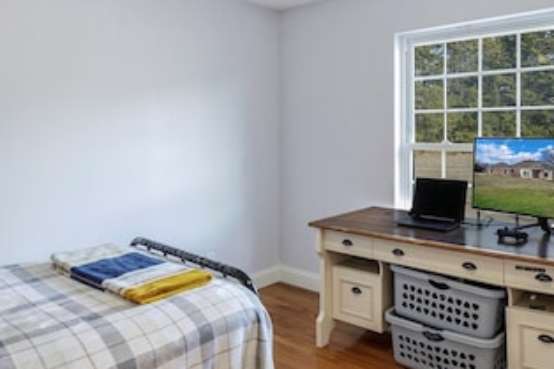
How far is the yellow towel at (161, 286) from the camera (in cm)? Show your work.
Opposite edges: (126, 300), (209, 271)
Physical span ≈ 37.1 cm
Span in the image = √((209 − 126)² + (300 − 271)²) = 88 px
Focal length ≈ 470 px
Distance from the camera = focal length × physical span / span in the image = 470 × 37.1 / 88 = 198.1 cm
